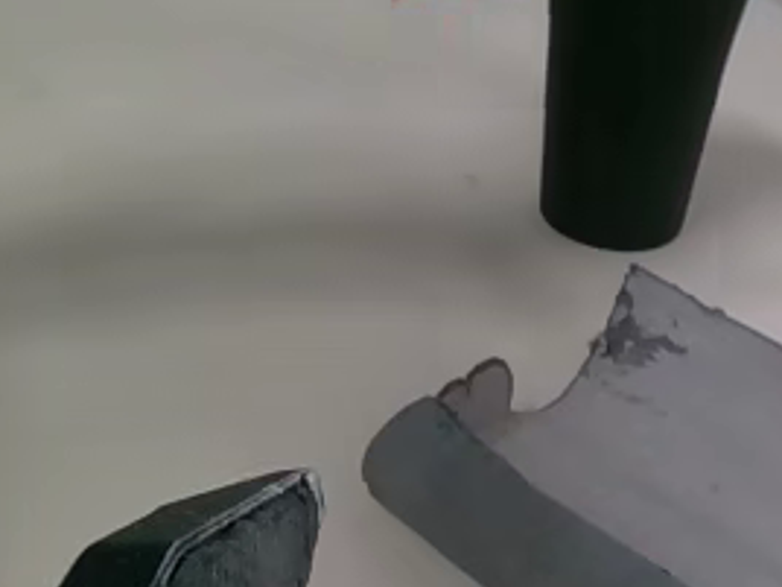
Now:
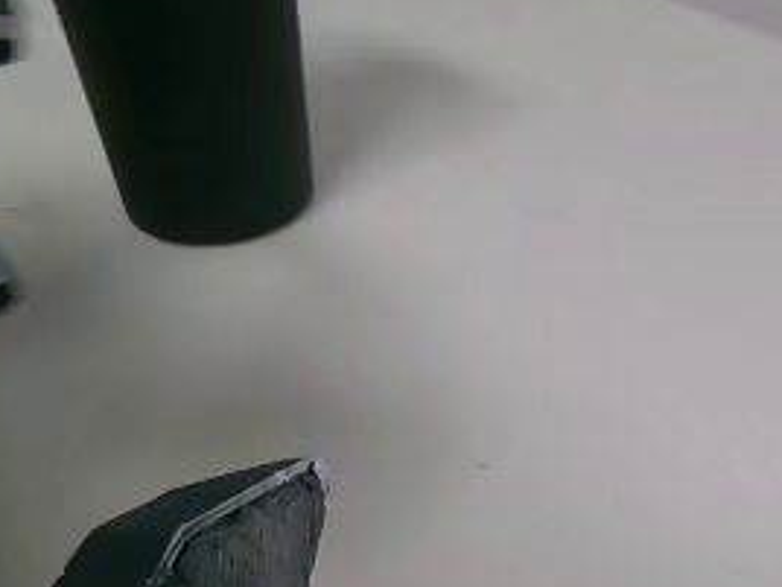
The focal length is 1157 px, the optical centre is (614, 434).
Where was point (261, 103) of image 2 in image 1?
[666, 152]
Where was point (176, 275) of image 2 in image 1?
[557, 261]
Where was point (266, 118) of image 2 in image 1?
[666, 164]
